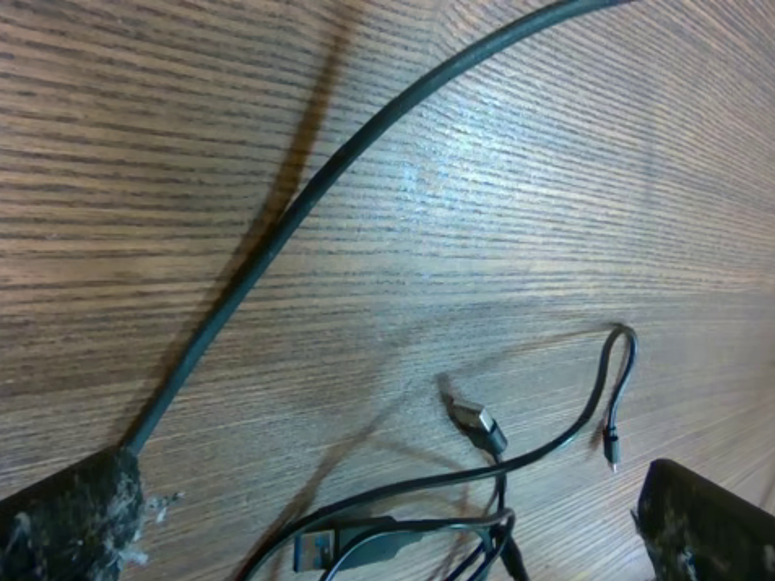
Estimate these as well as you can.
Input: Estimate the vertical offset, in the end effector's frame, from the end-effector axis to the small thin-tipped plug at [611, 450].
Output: Down 13.8cm.
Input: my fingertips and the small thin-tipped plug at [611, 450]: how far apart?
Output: 24.1cm.
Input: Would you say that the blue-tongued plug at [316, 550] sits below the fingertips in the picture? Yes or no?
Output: Yes.
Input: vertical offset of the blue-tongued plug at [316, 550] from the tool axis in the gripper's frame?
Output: Down 7.8cm.
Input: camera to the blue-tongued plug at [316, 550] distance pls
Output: 17.0cm.
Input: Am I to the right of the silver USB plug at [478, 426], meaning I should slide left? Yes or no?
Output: No.
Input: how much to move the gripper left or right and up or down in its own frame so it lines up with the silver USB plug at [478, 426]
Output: Right 3.0cm, then down 5.6cm.
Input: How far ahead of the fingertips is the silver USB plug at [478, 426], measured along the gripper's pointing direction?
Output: 8.1cm.
